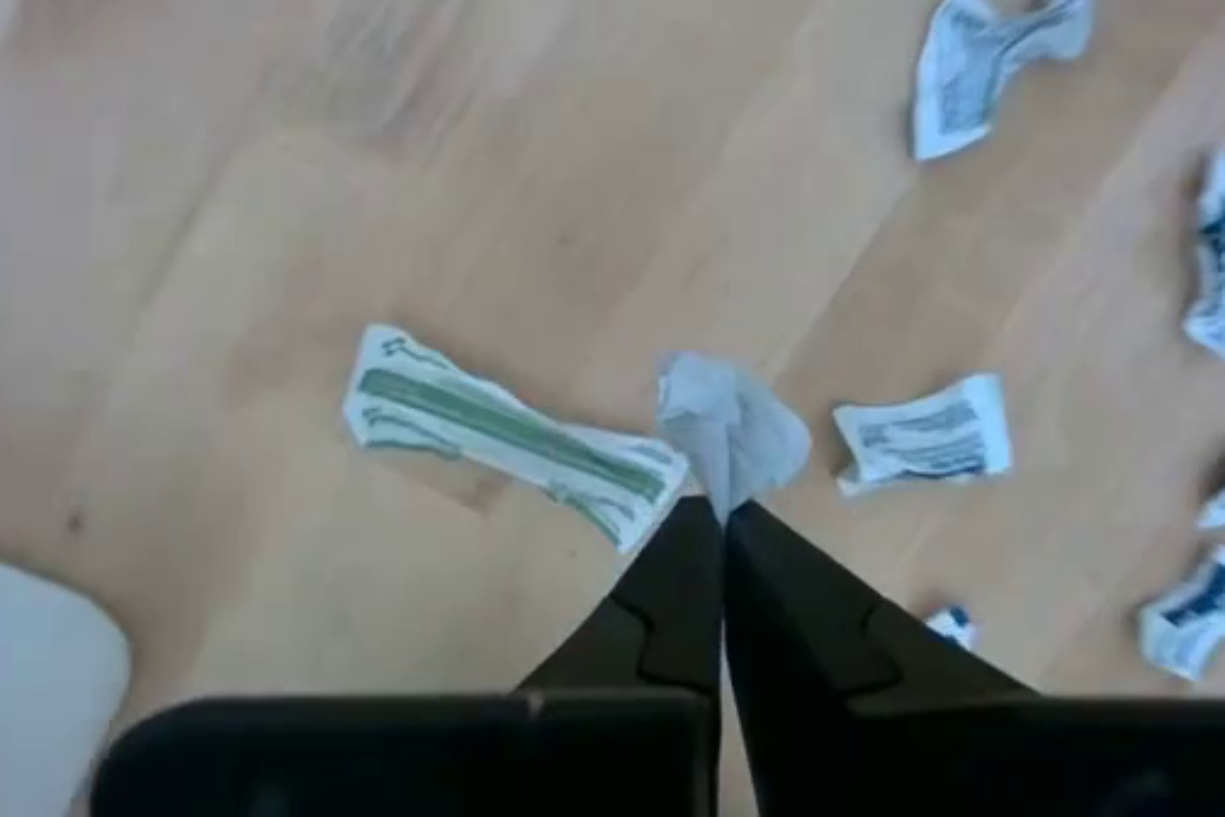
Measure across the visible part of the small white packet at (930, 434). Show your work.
Actual size ≈ 4.2 cm
Endpoints: (850, 447), (1004, 423)
Size in pixels = √((1004 - 850)² + (447 - 423)²) = 156 px
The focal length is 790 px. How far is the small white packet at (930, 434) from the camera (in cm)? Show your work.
Distance from the camera = focal length · actual size / size in pixels = 790 · 4.2 / 156 = 21.3 cm
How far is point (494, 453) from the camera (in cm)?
20.9
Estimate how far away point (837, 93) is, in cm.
19.0
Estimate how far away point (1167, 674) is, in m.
0.27
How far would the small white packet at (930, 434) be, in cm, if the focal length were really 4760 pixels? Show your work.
Distance from the camera = focal length · actual size / size in pixels = 4760 · 4.2 / 156 = 128.2 cm
